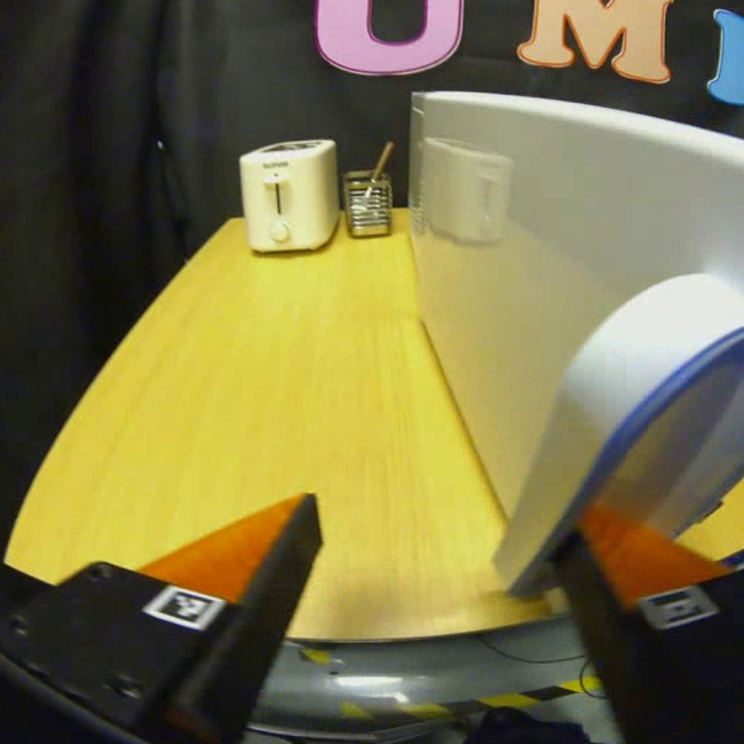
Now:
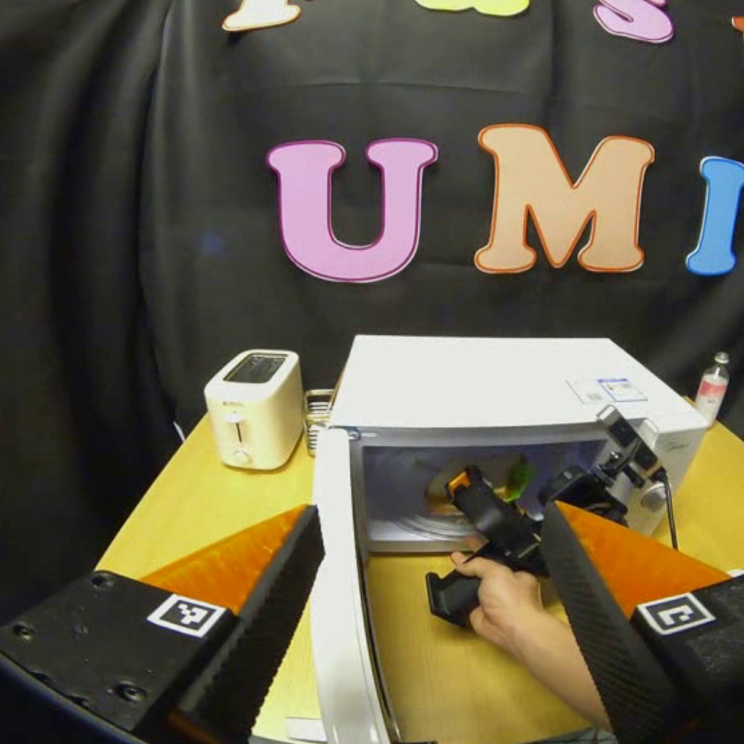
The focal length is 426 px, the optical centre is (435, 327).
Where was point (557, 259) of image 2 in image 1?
[593, 61]
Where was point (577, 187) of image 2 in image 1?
[609, 8]
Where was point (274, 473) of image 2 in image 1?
[315, 254]
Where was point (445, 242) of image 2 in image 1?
[485, 41]
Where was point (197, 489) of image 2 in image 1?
[227, 280]
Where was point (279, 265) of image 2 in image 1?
[312, 67]
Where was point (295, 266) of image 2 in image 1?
[330, 65]
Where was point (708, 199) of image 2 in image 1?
[723, 41]
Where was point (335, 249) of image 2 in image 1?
[374, 46]
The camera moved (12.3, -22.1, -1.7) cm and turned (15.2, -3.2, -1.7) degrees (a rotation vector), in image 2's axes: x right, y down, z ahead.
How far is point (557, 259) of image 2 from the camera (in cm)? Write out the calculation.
Same point in image 1: (593, 61)
Lens distortion: too large to triangulate
Estimated depth ≈ 73.3 cm
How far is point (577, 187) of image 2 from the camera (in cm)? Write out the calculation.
Same point in image 1: (609, 8)
Lens distortion: too large to triangulate
Estimated depth ≈ 69.1 cm
